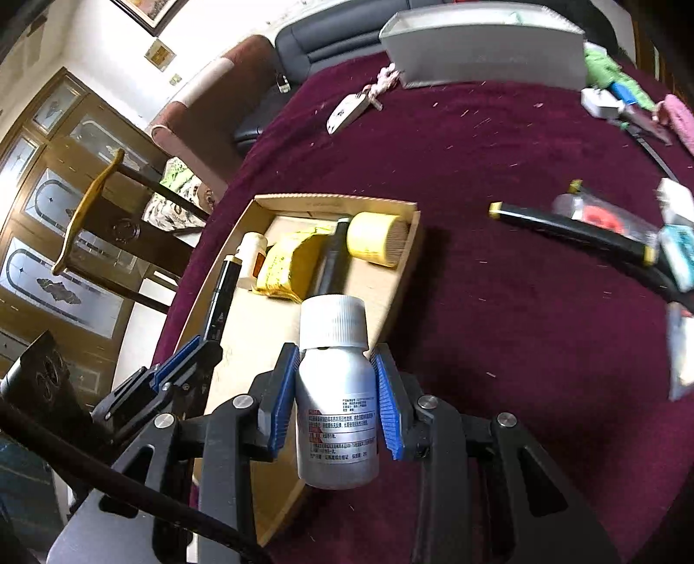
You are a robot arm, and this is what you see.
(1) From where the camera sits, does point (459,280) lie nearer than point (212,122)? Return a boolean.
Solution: True
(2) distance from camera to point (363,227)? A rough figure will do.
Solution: 19 centimeters
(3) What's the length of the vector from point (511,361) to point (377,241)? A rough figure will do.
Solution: 13 centimeters
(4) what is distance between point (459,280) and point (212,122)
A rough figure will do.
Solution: 138 centimeters
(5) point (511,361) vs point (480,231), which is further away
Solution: Point (480,231)
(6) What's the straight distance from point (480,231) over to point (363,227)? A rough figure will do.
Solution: 10 centimeters
